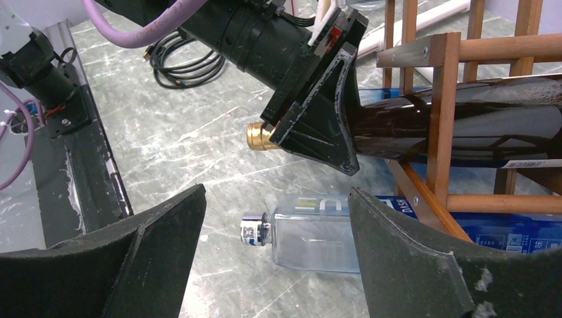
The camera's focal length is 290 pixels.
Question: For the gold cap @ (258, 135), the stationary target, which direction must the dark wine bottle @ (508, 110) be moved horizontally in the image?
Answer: left

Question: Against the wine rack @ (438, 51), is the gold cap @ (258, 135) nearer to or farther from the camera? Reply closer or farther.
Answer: farther

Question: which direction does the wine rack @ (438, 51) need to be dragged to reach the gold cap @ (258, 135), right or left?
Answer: left

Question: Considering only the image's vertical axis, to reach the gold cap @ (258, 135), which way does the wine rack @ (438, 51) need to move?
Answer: down

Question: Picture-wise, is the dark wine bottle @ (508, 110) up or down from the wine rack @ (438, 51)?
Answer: down

